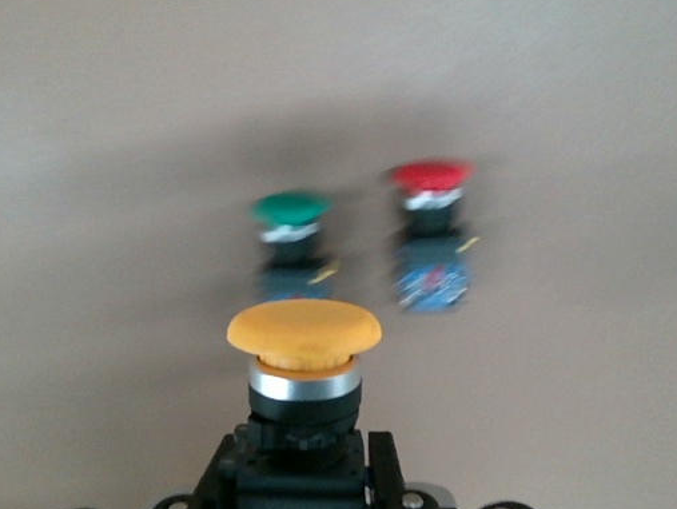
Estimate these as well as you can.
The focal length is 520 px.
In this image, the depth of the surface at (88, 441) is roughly 37.5 centimeters.
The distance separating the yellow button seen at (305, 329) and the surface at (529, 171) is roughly 20.6 centimeters.
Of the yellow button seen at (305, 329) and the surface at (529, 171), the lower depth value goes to the yellow button seen at (305, 329).
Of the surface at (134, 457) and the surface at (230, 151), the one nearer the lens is the surface at (230, 151).
